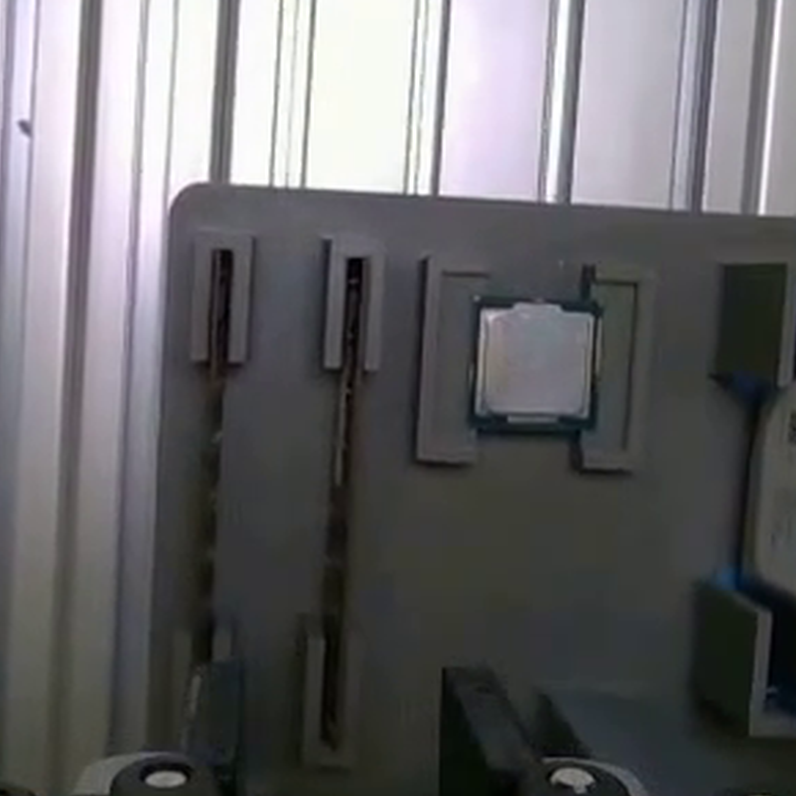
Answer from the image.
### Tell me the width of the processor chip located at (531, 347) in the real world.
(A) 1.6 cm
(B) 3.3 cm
B

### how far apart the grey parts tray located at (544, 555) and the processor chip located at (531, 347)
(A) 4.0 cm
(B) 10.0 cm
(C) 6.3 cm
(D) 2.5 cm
C

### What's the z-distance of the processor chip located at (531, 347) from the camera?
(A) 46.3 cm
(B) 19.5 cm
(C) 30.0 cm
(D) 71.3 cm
C

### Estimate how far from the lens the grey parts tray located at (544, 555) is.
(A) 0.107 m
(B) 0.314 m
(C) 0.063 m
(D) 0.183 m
B

